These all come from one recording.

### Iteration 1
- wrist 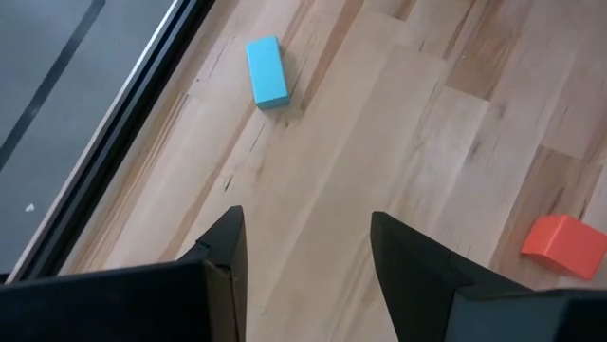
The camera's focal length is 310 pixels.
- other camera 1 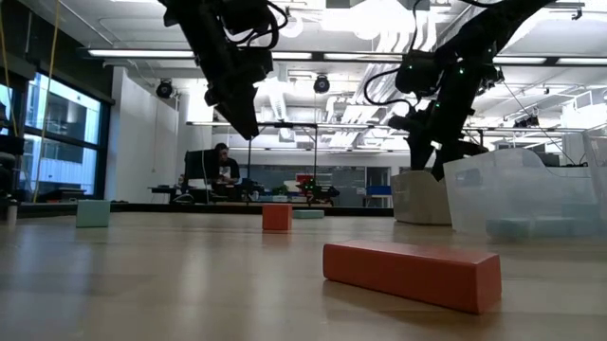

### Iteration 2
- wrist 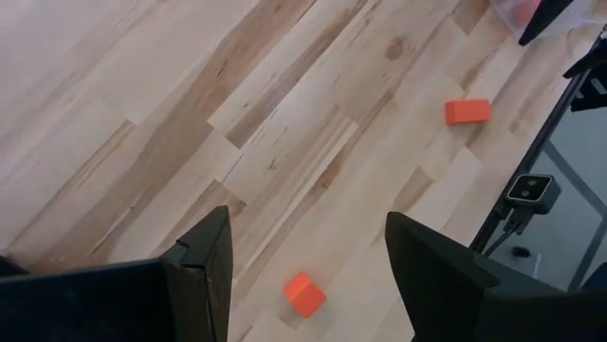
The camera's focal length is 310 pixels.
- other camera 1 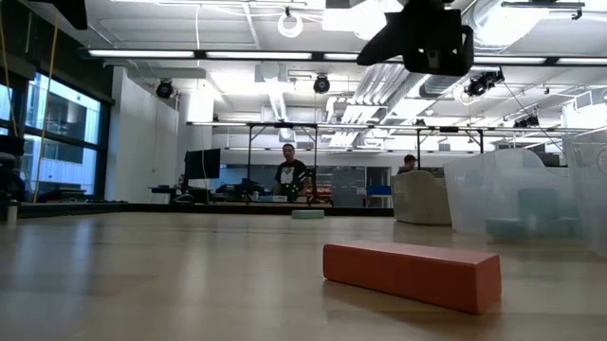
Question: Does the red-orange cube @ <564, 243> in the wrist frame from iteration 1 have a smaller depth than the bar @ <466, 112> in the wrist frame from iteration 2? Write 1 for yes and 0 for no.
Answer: 1

